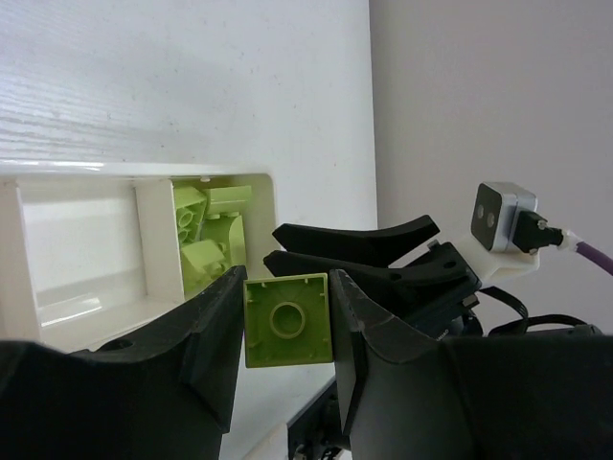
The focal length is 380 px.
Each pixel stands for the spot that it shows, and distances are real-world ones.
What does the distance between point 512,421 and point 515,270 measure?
0.243 m

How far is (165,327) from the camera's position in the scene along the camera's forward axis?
0.087 meters

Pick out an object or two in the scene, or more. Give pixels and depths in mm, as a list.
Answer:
- square yellow-green brick (287, 321): 139 mm
- white three-compartment tray (86, 172): 174 mm

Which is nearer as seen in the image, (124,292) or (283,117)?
(124,292)

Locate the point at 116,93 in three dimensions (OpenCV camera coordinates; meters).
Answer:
(-0.130, -0.096, 0.251)

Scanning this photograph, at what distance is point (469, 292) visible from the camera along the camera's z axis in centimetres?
22.1

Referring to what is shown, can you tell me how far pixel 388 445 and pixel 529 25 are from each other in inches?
28.71

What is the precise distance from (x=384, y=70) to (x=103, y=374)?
76.3cm

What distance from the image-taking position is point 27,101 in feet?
0.674

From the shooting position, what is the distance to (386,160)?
2.395 ft

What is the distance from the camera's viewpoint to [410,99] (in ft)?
2.278

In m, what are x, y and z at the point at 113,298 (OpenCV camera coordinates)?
(-0.129, 0.042, 0.246)

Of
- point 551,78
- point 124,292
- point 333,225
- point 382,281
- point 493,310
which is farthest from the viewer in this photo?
point 493,310

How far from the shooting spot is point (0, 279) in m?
0.185

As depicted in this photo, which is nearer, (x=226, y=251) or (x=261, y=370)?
(x=226, y=251)

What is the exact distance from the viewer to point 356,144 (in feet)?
2.035

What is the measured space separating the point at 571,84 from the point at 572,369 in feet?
2.328

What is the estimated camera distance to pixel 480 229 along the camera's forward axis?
0.857ft
